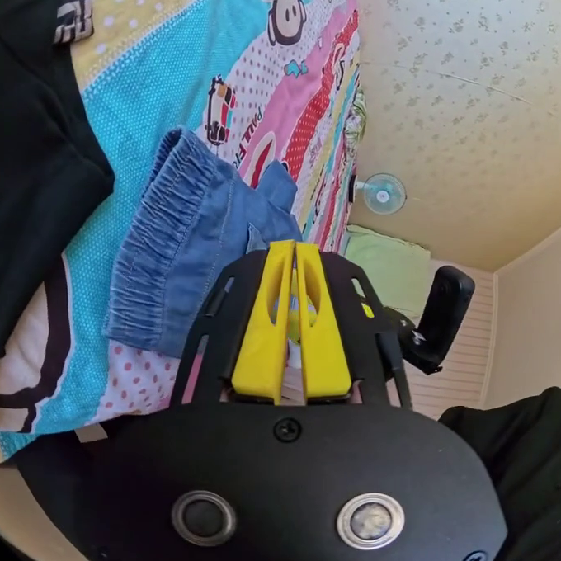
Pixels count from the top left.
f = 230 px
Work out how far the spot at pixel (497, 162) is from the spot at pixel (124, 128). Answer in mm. Somewhere around 2179 mm.
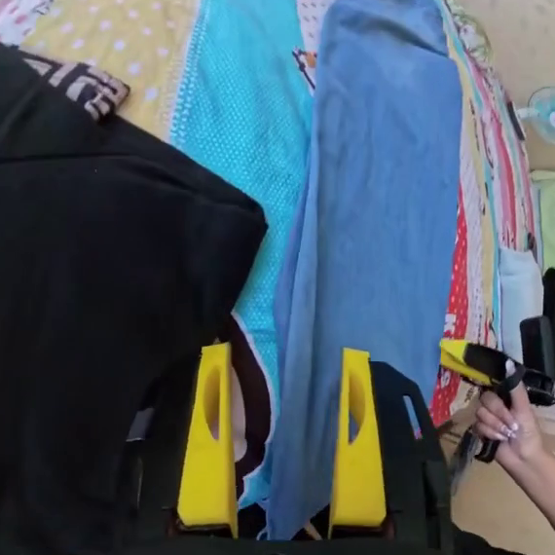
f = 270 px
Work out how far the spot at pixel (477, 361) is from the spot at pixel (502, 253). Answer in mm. Somewhere around 536 mm.
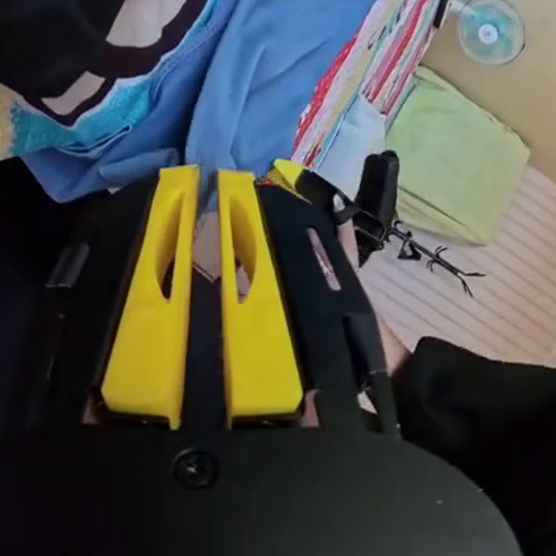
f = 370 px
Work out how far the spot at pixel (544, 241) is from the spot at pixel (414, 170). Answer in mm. Somewhere around 1390 mm.
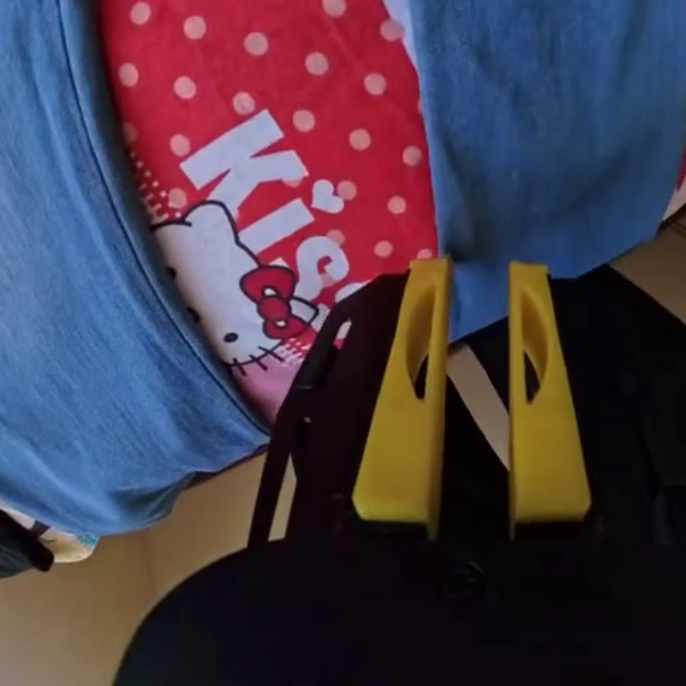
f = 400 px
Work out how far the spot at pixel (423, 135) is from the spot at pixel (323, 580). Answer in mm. Somewhere around 193 mm.
